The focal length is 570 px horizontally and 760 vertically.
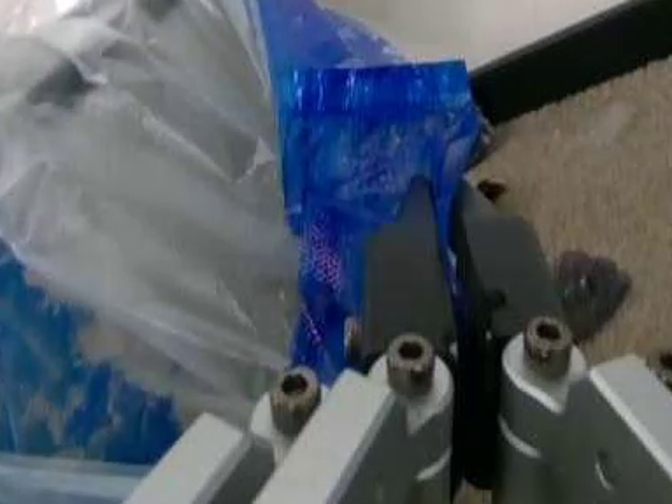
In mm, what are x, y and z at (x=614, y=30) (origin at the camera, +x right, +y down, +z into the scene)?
(243, -144, 470)

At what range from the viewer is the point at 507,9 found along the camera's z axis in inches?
19.34

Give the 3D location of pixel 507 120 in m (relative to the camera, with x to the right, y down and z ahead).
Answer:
(0.166, -0.096, 0.536)

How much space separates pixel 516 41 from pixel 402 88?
1.373ft

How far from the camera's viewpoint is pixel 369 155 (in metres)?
0.131

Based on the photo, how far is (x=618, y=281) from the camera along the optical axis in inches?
14.39

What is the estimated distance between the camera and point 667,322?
331 mm

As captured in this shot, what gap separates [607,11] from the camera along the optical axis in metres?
0.467

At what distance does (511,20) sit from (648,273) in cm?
22.1

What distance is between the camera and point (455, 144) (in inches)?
5.18

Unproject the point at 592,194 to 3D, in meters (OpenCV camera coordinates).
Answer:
(0.198, -0.033, 0.425)

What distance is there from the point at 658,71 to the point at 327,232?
0.447 metres

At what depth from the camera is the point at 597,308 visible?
36.2 cm

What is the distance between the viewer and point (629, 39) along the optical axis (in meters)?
0.469

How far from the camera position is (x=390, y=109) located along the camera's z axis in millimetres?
130
